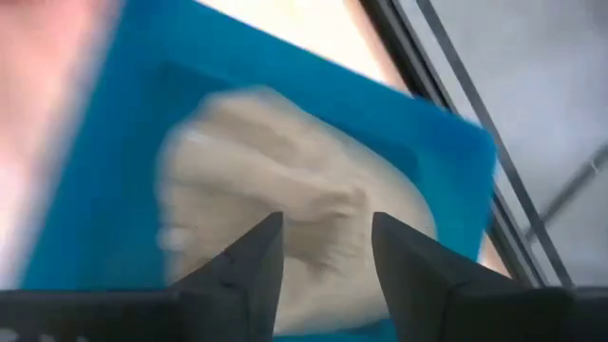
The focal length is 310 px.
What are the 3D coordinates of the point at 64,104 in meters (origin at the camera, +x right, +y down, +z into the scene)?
(-0.150, -0.043, 0.192)

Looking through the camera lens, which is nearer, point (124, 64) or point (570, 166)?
point (124, 64)

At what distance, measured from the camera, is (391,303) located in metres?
0.088

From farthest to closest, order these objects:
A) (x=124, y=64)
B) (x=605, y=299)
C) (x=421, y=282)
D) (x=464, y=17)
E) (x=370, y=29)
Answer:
(x=464, y=17), (x=370, y=29), (x=124, y=64), (x=421, y=282), (x=605, y=299)

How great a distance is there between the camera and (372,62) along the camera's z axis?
0.271 meters

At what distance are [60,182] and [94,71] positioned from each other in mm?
58

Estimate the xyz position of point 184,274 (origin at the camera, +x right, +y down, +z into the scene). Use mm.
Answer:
(-77, 67, 202)

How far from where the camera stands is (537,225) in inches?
62.71

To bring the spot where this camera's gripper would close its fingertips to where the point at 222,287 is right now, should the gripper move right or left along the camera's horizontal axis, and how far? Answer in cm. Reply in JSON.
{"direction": "left", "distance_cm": 2.5}

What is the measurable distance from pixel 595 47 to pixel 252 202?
247.6 cm

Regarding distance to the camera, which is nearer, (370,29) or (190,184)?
(190,184)

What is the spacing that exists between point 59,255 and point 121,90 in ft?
0.315

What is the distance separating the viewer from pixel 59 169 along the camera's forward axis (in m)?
0.148

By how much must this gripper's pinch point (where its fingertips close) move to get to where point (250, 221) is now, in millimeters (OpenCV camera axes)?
(-44, 13, 87)

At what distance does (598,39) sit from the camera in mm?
1793

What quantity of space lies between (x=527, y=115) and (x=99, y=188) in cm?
194.7

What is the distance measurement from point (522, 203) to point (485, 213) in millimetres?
1691

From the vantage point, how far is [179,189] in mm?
193

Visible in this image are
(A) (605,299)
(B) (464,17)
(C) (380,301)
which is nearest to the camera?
(A) (605,299)

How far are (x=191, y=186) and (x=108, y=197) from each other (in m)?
0.051

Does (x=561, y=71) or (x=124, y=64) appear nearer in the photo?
(x=124, y=64)

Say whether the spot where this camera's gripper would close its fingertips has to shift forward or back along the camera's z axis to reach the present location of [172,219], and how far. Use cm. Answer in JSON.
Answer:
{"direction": "forward", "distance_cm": 9.0}

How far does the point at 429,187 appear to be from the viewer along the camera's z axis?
248 mm

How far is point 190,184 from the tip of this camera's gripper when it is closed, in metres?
0.115

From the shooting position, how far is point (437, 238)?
230 millimetres

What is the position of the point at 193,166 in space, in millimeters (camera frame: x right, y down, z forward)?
(-66, -3, 187)

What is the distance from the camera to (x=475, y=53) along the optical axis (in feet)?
4.869
